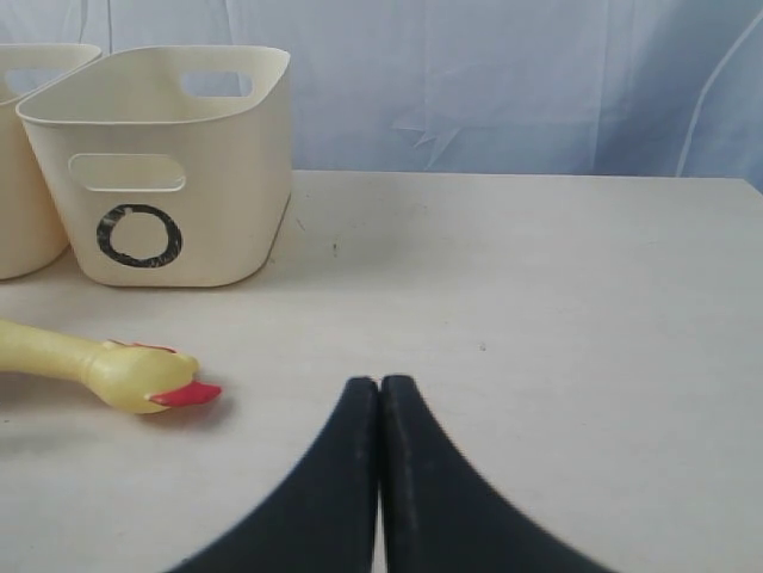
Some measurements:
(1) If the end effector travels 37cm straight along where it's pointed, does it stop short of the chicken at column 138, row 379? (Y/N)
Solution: N.
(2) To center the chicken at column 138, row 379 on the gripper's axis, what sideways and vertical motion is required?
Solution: Left by 14cm, then down by 11cm.
